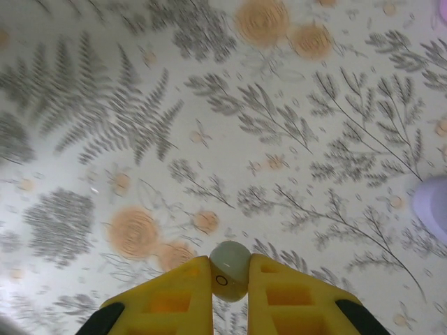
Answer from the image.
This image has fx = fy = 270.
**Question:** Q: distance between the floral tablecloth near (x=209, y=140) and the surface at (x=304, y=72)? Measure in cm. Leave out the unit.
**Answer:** 9.0

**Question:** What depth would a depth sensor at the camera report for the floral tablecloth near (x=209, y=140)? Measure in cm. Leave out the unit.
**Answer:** 21.2

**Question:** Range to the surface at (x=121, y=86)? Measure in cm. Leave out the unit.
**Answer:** 21.6

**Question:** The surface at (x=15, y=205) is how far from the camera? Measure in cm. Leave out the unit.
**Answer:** 21.8

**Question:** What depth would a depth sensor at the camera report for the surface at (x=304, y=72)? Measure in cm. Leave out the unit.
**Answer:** 21.0

